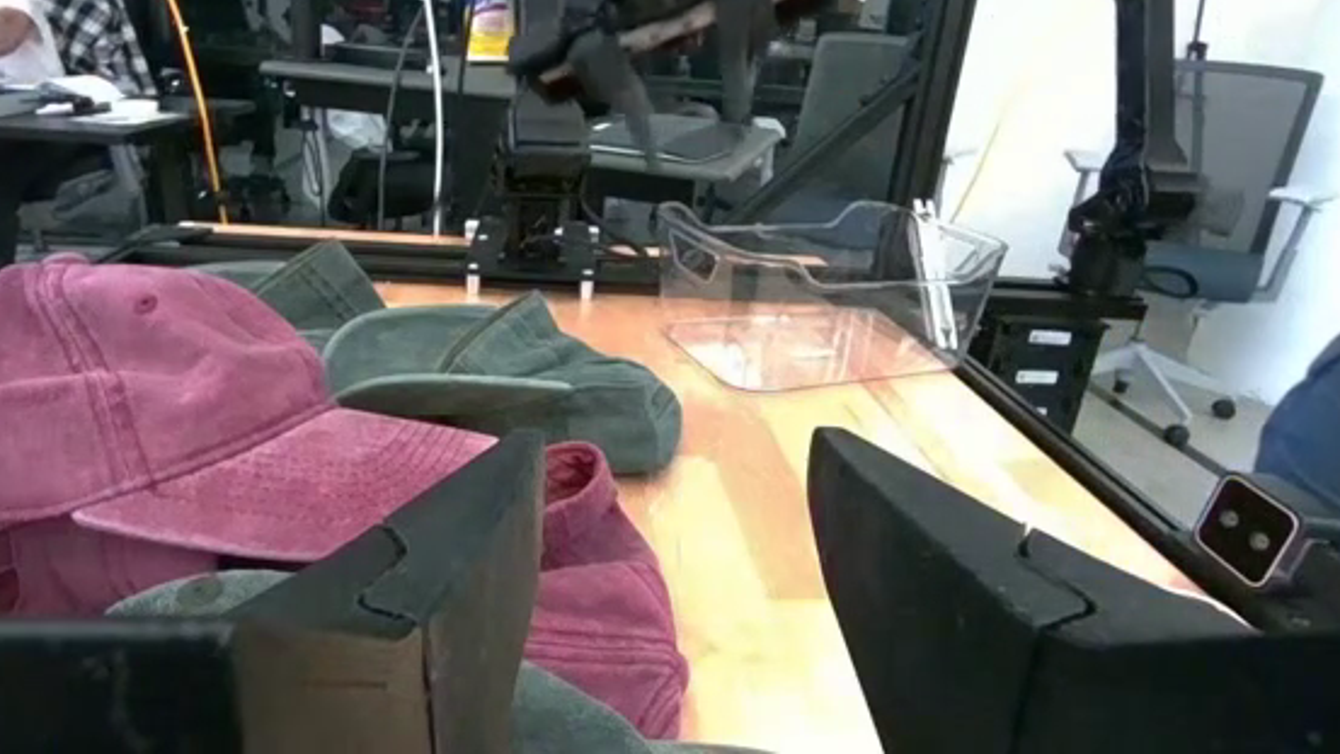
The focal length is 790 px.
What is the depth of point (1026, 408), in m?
0.586
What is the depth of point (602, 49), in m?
0.445
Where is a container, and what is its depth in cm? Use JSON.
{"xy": [839, 301], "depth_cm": 56.0}
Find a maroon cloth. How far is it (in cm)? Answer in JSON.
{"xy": [602, 621], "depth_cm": 30.7}
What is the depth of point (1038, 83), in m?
2.845
